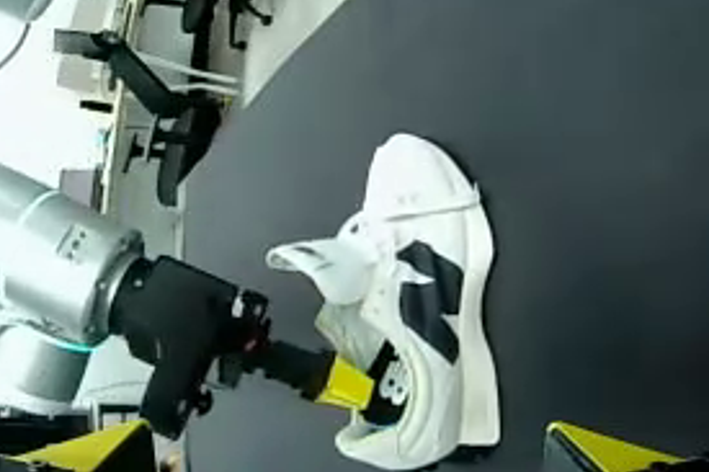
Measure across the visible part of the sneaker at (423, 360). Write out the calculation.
Actual span ≈ 21.1 cm
Opposite edges: (364, 203), (456, 447)
Apparent span = sqrt((456 - 364)^2 + (447 - 203)^2) = 261 px
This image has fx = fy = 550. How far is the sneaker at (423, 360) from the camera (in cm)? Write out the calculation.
Depth = focal length * actual span / apparent span = 550 * 21.1 / 261 = 44.5 cm
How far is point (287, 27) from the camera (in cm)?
279.1
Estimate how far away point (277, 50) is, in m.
2.869
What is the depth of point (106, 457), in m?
0.086
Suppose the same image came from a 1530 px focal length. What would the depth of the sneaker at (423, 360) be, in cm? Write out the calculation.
Depth = focal length * actual span / apparent span = 1530 * 21.1 / 261 = 123.7 cm
